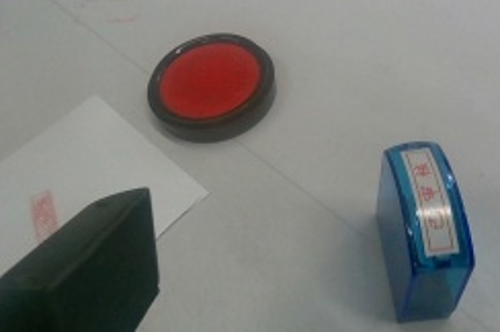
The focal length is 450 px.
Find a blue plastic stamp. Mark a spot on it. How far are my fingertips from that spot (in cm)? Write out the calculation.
Where the fingertips would meet: at (339, 209), depth ≈ 11.2 cm
Blue plastic stamp: at (421, 210), depth ≈ 13.9 cm
Ahead = object depth − fingertip depth = 13.9 − 11.2 = 2.7 cm
Right of the fingertips ≈ 2.8 cm
Down from the fingertips ≈ 0.2 cm
Distance = √(ahead² + right² + down²) = √(2.7² + 2.8² + 0.2²) = 3.9 cm
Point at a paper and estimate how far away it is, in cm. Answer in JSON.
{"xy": [89, 158], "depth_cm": 23.4}
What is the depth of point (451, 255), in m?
0.135
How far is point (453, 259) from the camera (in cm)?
13.4
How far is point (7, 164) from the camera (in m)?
0.238
